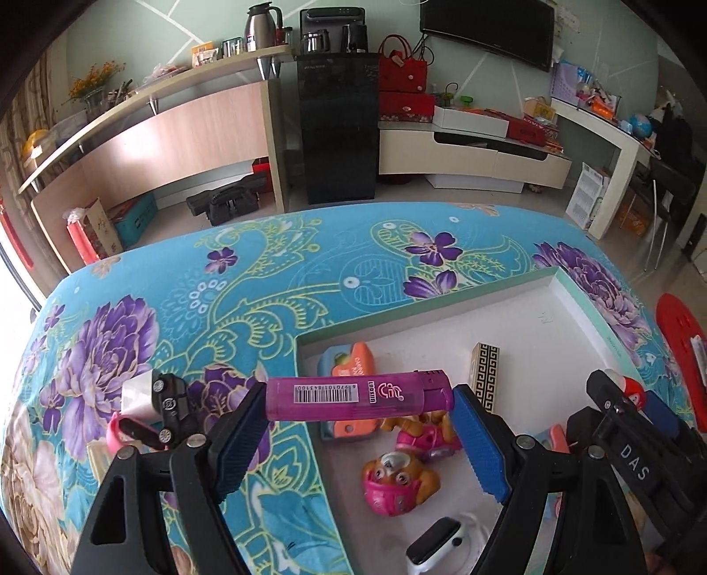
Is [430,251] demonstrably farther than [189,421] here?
Yes

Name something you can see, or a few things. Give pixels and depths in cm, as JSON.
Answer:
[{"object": "purple lighter", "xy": [359, 397], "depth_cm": 10.7}, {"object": "black cabinet", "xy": [338, 128], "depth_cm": 93.8}, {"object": "tray", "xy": [431, 335], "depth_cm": 22.6}, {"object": "flowered cloth", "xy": [248, 274], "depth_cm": 27.1}]

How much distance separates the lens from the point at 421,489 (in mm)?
124

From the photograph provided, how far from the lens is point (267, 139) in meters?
0.696

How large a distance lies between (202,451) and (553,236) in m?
0.462

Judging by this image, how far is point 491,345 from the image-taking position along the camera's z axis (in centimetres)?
21.8

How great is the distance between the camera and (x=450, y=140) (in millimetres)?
1069

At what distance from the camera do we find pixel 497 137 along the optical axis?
107.6 centimetres

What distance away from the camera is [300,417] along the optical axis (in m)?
0.101

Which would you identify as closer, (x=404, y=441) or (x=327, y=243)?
(x=404, y=441)

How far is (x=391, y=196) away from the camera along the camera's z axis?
48.85 inches

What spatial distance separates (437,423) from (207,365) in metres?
0.194

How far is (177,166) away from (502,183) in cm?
178.6

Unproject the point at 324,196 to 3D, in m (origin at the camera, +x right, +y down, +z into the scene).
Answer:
(-0.158, -0.537, 1.171)

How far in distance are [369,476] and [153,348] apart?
0.234 meters

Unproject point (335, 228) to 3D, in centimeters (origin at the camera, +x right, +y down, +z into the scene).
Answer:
(-2.8, -10.0, 31.6)

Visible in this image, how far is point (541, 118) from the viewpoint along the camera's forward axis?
3.678 ft

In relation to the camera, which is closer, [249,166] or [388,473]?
[388,473]
